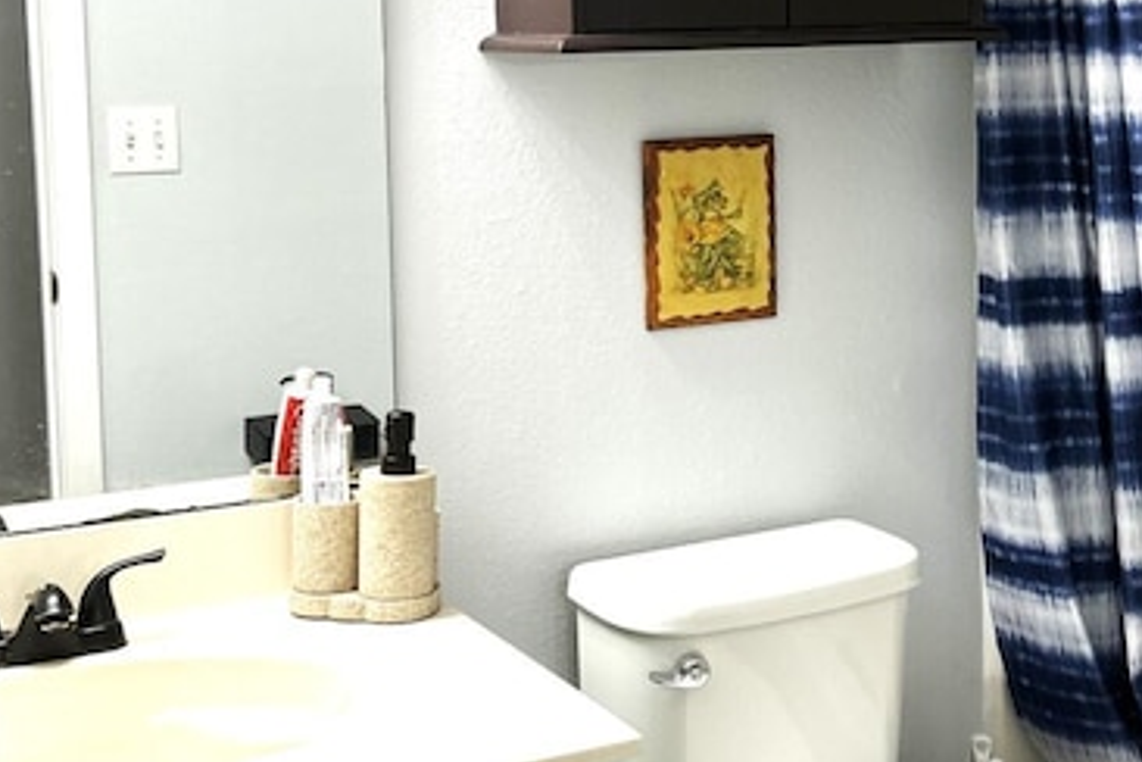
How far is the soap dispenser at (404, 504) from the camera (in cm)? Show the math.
Edges: (400, 409), (399, 624)
Real span ≈ 22.5 cm
Span in the image = √((400 - 399)² + (624 - 409)²) = 215 px
Focal length ≈ 2040 px
Depth = focal length · real span / span in the image = 2040 · 22.5 / 215 = 213.5 cm
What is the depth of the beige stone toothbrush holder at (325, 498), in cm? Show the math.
Edges: (325, 377), (323, 619)
Real span ≈ 25.6 cm
Span in the image = √((325 - 323)² + (619 - 377)²) = 242 px
Depth = focal length · real span / span in the image = 2040 · 25.6 / 242 = 215.8 cm
